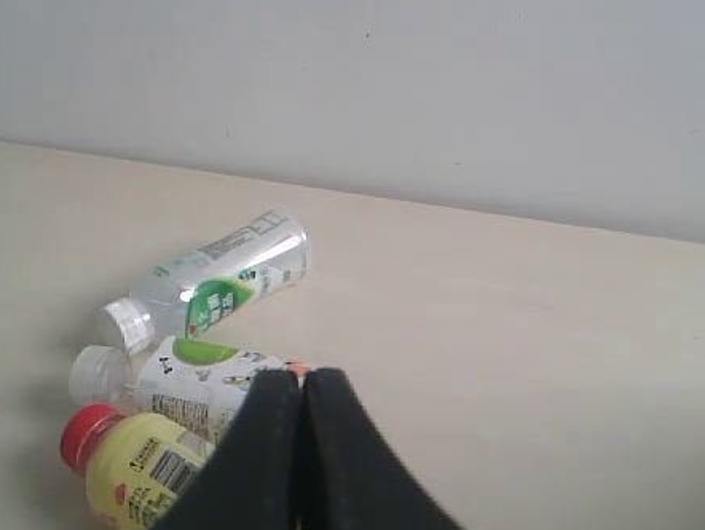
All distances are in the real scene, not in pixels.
Distance (pixel (232, 265), pixel (602, 281)): 12.3 inches
measured depth of pixel (675, 425): 21.4 inches
pixel (396, 406) camera range: 21.6 inches
